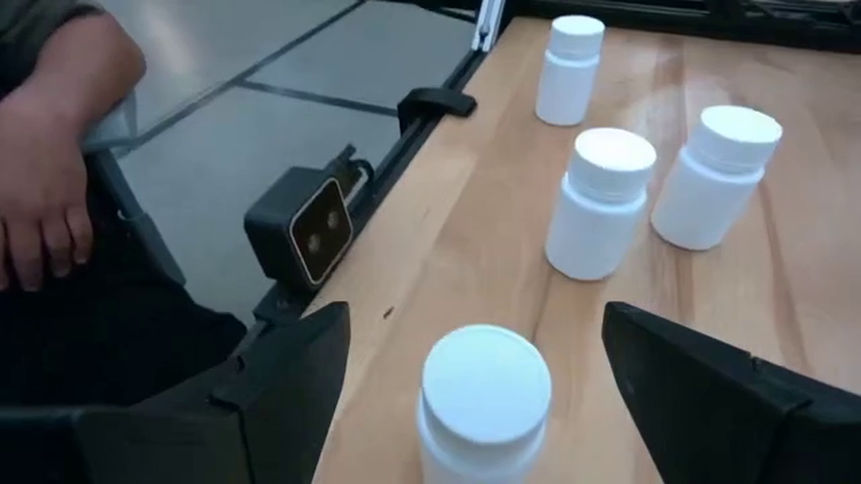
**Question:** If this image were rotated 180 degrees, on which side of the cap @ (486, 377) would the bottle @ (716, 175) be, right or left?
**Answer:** Left.

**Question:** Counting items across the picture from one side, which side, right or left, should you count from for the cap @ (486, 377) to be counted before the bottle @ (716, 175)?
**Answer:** Left.

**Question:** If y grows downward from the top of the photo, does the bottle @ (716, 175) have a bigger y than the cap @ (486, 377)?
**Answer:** No.

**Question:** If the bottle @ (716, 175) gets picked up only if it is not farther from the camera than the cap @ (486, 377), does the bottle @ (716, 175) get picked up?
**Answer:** No.

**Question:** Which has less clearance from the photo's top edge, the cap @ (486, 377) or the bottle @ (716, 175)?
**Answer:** The bottle.

